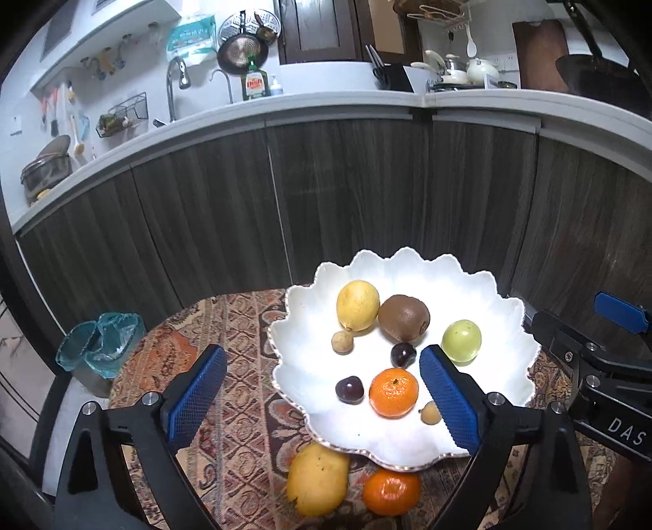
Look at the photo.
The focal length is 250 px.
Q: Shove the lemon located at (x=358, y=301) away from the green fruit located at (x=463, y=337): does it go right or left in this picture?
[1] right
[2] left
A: 2
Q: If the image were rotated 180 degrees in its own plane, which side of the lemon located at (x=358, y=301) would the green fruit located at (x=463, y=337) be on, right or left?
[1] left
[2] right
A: 1
